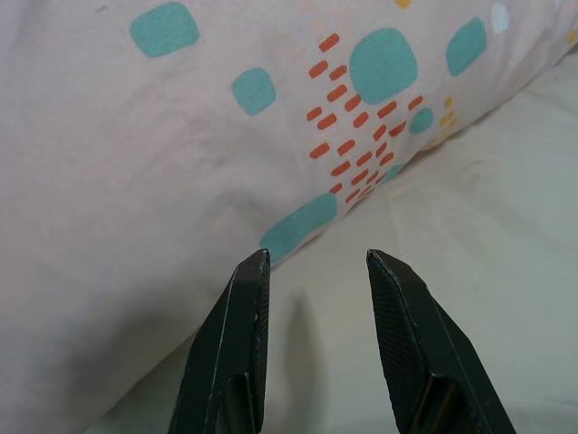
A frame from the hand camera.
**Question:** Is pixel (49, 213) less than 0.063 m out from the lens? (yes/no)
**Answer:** No

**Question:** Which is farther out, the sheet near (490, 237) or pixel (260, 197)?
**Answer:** sheet near (490, 237)

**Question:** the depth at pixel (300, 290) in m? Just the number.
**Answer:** 0.204

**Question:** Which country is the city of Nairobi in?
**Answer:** Kenya

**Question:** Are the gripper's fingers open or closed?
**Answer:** The gripper's fingers are open.

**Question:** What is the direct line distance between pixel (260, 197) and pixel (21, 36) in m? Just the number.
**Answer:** 0.099

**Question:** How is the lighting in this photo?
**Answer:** Dim and soft

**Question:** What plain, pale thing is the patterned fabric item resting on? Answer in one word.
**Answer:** Sheet

